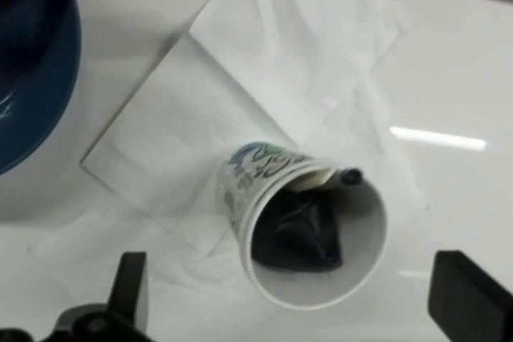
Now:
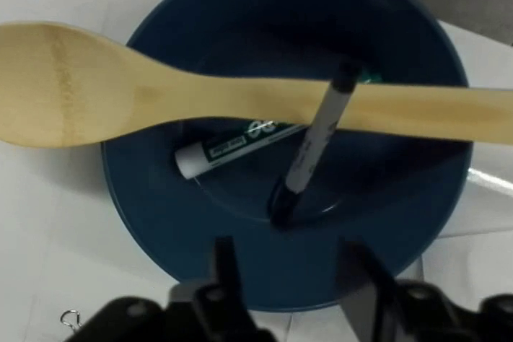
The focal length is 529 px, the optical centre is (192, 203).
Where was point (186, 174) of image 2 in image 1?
out of view
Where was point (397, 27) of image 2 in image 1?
out of view
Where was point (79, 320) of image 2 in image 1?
out of view
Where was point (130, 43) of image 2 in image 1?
out of view
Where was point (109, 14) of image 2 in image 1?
out of view
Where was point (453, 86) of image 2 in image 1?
out of view
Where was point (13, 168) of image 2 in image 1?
out of view
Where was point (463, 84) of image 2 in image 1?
out of view
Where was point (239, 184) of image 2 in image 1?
out of view
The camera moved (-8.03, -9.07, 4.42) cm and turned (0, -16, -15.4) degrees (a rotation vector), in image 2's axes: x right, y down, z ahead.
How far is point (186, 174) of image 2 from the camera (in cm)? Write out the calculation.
Same point in image 1: out of view, so can't triangulate
Depth ≈ 31.3 cm
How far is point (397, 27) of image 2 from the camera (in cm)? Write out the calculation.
Same point in image 1: out of view, so can't triangulate
Depth ≈ 24.9 cm
